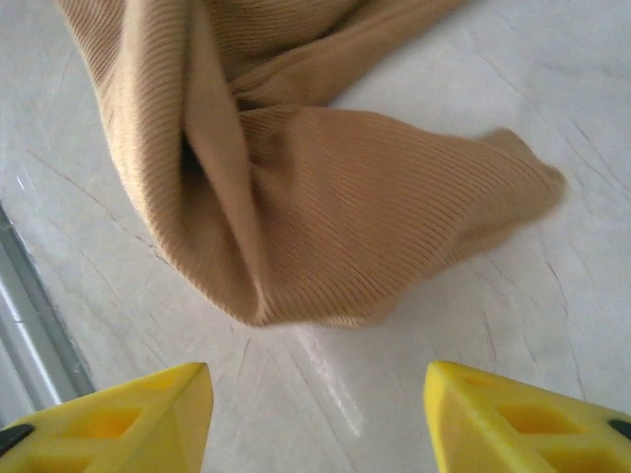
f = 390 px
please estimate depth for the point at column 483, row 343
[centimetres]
Depth: 12.8 cm.
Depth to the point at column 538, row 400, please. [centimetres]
Maybe 7.0 cm.
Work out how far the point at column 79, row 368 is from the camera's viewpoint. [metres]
Roughly 0.179 m from the viewpoint.
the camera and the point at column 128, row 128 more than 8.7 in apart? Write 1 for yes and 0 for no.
0
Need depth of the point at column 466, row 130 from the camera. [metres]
Its depth is about 0.126 m.
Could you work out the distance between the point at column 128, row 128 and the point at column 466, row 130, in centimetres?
Estimated: 10.1 cm.
